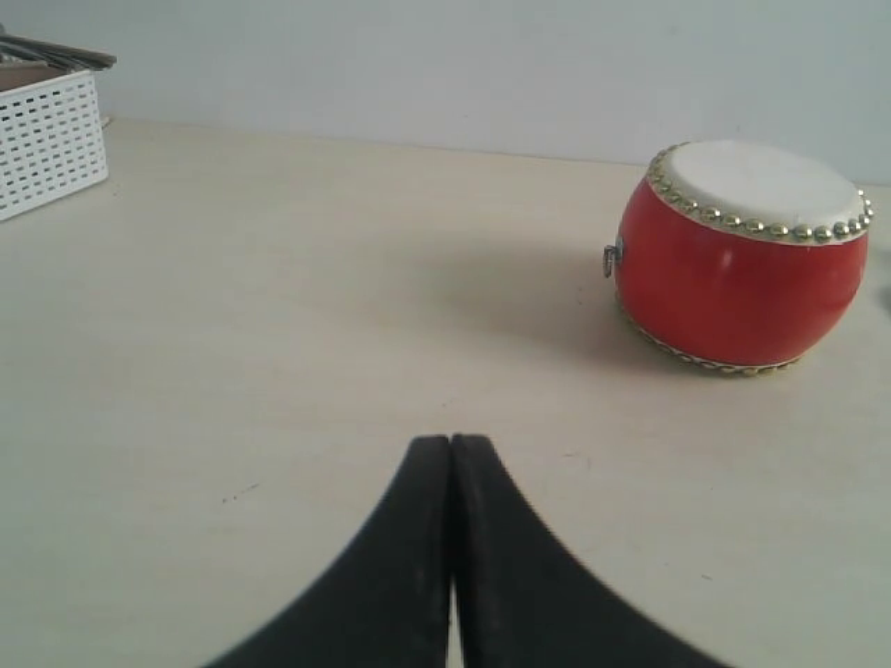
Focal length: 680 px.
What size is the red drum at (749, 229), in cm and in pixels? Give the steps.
Actual size ≈ 14.1 cm
Edges: (687, 359), (787, 153)
Size in pixels = √((787 − 687)² + (359 − 153)²) = 229 px
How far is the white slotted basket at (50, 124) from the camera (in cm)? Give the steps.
Actual size ≈ 8.8 cm
Edges: (38, 83), (55, 200)
Size in pixels = √((55 − 38)² + (200 − 83)²) = 118 px
Depth = focal length × actual size / size in pixels = 680 × 8.8 / 118 = 50.7 cm
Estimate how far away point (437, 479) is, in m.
0.098
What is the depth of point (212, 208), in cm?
54.4
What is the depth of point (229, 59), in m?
0.642
